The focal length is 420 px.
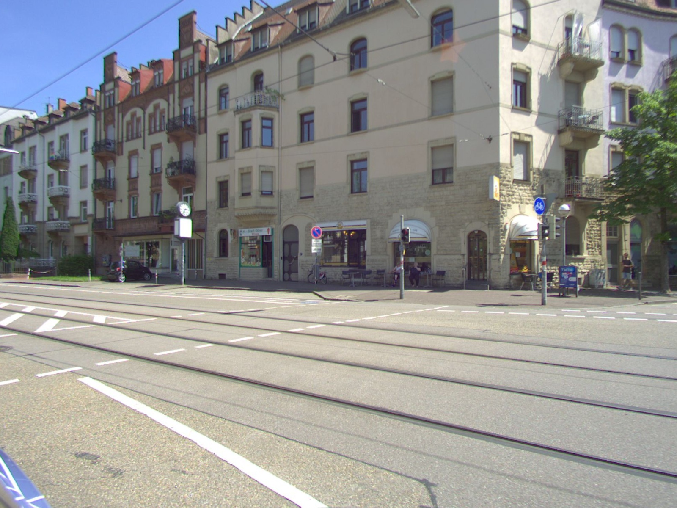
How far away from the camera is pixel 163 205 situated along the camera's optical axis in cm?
3458

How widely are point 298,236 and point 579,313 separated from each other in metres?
17.2

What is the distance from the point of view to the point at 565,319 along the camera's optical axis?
36.7 ft

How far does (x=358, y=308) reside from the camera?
50.6 feet

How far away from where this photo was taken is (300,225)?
87.1 ft

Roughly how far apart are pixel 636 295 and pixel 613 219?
344 cm

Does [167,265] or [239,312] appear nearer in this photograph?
[239,312]

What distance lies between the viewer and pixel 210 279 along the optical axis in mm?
31028

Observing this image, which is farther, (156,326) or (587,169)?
(587,169)

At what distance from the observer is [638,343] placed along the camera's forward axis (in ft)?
25.0

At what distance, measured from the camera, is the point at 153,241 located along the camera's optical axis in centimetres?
3530

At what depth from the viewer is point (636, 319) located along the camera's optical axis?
11048mm

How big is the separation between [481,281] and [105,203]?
3540 cm

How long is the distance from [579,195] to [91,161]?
41.6m

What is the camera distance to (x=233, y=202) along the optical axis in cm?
2991

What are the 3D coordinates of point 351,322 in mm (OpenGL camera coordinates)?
(323, -1693, -10787)

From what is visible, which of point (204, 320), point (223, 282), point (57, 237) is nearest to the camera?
point (204, 320)

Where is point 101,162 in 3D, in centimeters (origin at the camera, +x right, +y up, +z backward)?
(-2250, 844, -3980)

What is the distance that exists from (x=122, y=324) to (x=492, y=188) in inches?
616

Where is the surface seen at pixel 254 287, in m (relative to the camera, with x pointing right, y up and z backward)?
(-5.09, -1.97, -25.61)

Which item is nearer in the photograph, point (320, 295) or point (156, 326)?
point (156, 326)

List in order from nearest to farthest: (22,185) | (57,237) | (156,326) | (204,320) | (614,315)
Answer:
1. (156,326)
2. (204,320)
3. (614,315)
4. (57,237)
5. (22,185)

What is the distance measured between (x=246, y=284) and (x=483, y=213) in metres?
15.9
